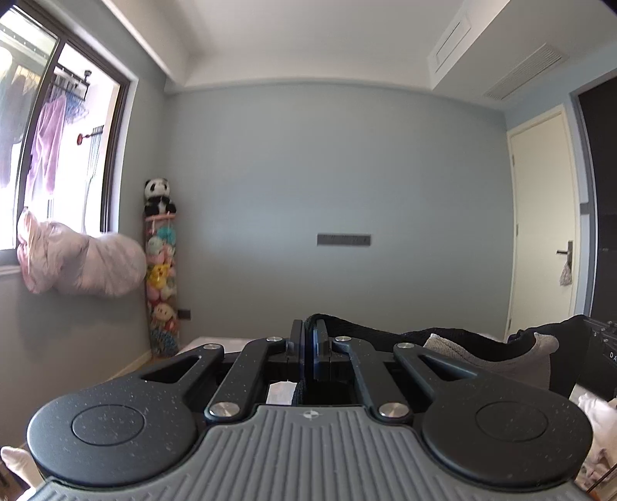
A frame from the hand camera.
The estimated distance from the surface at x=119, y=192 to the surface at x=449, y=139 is 2.67 m.
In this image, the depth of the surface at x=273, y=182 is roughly 2.18 m.
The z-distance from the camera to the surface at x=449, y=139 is 2.15 m.
